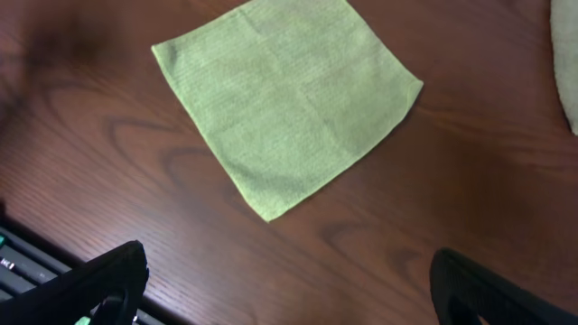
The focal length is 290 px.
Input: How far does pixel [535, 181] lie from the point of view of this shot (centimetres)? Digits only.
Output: 39.9
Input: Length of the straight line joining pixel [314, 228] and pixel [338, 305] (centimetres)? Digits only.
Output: 9.5
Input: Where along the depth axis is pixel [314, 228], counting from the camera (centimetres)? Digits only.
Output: 37.5
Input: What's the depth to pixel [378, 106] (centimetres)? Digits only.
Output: 41.9
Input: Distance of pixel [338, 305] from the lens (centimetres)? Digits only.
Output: 35.2
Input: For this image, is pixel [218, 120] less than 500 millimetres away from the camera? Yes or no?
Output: Yes.
